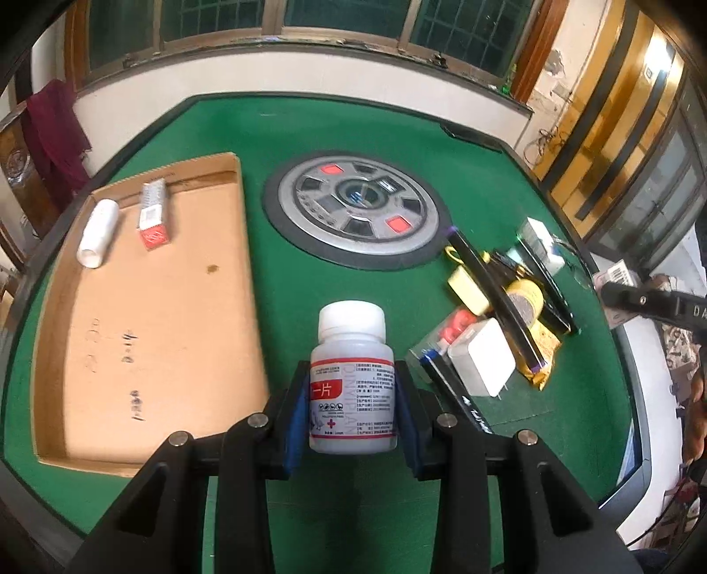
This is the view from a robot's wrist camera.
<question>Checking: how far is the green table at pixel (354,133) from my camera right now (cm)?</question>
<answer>39.2 cm, roughly.</answer>
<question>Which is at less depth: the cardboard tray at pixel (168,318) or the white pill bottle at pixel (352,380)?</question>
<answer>Going with the white pill bottle.</answer>
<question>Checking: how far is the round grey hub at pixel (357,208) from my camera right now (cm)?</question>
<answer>About 27.1 cm from the camera.</answer>
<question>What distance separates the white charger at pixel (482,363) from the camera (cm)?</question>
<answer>Roughly 16.8 cm from the viewpoint.</answer>
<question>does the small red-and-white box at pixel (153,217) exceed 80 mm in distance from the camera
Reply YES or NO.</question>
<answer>YES</answer>
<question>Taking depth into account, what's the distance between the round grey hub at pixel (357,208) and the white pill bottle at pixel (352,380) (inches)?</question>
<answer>It comes to 8.7 in.</answer>
